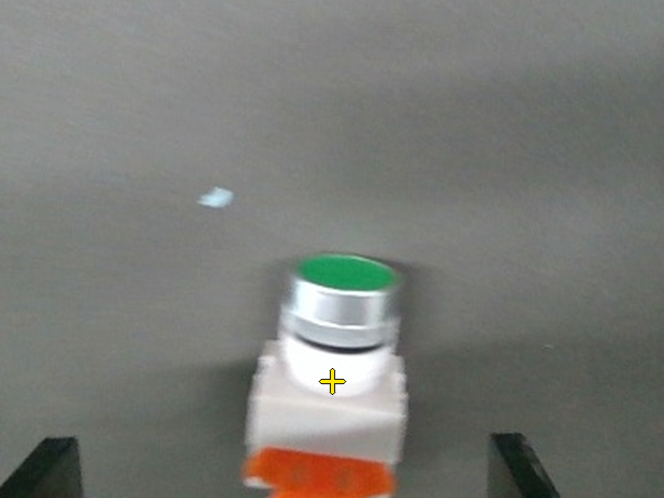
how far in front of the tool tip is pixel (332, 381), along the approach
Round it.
Approx. 1 cm.
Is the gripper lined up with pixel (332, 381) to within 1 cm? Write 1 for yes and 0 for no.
0
